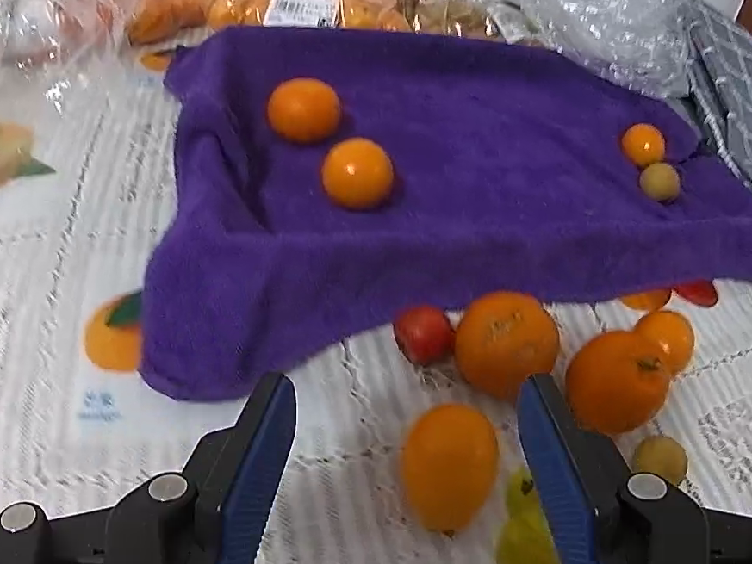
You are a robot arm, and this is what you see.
Q: Ignore everything else; how wide is the small orange fruit @ (355, 175), in centimetres? Format: JSON
A: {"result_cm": 3.4}
Q: Does the purple terry towel or the small orange fruit @ (355, 175) sit farther from the camera? Format: JSON
A: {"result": "purple terry towel"}
